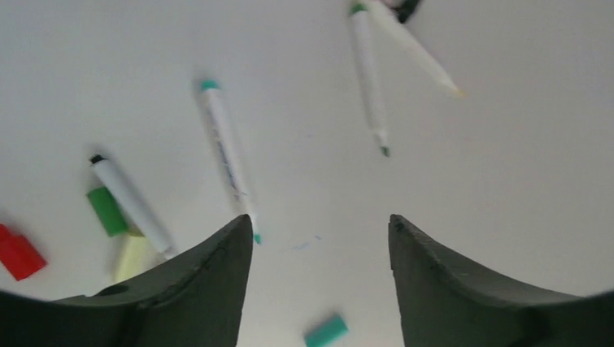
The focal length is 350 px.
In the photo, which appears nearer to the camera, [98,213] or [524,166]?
[98,213]

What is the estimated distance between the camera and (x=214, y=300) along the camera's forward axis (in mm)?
89

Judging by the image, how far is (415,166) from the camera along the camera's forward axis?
0.263m

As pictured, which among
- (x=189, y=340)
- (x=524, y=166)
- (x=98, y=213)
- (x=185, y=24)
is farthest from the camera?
(x=524, y=166)

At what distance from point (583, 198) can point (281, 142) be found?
26.6 centimetres

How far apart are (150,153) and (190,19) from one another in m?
0.093

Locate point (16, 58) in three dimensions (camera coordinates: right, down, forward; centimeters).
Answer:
(-17.5, -6.9, 22.0)

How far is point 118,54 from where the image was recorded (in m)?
0.230

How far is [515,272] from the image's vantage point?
27.3cm

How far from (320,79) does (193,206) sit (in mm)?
124

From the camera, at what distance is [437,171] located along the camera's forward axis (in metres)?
0.266

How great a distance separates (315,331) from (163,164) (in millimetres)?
154

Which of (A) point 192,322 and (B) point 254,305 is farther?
(B) point 254,305

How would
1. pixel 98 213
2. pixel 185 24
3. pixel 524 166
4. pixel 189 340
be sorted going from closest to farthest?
1. pixel 189 340
2. pixel 98 213
3. pixel 185 24
4. pixel 524 166

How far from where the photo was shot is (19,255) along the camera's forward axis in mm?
207

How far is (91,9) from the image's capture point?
0.752ft

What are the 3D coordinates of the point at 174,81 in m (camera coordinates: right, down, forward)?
(-0.087, -0.060, 0.235)

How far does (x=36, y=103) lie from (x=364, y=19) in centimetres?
22.2

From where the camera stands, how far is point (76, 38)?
22.7 centimetres

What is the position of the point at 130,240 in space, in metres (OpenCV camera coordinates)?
(-0.107, 0.041, 0.216)

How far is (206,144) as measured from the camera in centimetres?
23.6

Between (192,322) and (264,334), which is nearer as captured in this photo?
(192,322)

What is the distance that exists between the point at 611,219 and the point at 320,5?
0.311 meters
